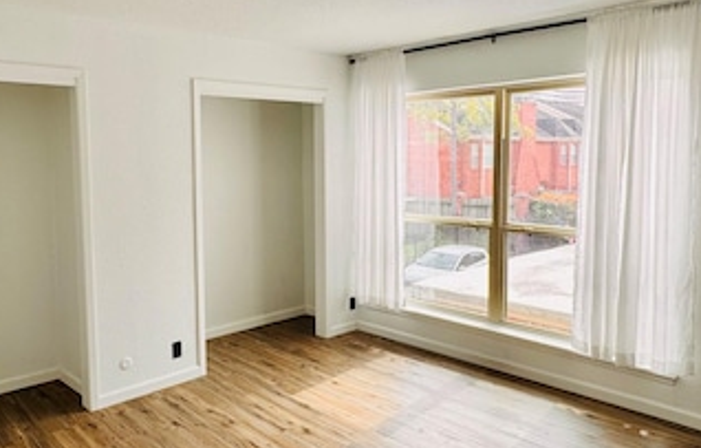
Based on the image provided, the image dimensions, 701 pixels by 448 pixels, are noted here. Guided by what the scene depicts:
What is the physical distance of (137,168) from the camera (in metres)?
4.02

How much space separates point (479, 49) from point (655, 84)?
1313mm

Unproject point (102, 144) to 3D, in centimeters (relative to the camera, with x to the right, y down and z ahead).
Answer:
(-154, -48, 383)

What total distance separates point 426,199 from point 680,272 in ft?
6.67

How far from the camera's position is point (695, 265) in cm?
371

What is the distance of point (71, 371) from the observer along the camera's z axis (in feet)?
14.0

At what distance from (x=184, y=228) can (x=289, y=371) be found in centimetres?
134

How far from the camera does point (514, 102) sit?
4650 millimetres

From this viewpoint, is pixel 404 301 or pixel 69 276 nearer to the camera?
pixel 69 276

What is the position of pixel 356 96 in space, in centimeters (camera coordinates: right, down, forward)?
(2, -107, 548)

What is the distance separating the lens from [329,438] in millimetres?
3535

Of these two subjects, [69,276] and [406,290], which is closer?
[69,276]

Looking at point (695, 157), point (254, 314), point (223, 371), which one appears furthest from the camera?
point (254, 314)

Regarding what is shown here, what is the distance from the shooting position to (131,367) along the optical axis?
4043 millimetres

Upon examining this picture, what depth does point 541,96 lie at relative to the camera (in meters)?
4.50

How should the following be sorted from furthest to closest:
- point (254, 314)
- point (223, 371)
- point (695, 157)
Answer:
1. point (254, 314)
2. point (223, 371)
3. point (695, 157)

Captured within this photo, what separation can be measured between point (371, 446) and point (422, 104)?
286 cm

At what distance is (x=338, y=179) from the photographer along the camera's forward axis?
5.57 meters

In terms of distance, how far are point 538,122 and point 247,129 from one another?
8.63ft

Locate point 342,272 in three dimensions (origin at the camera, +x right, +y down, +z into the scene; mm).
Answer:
(-87, 453, 5685)

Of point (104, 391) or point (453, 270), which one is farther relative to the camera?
point (453, 270)

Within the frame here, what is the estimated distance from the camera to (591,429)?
372 centimetres

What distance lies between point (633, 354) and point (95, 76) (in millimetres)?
3672
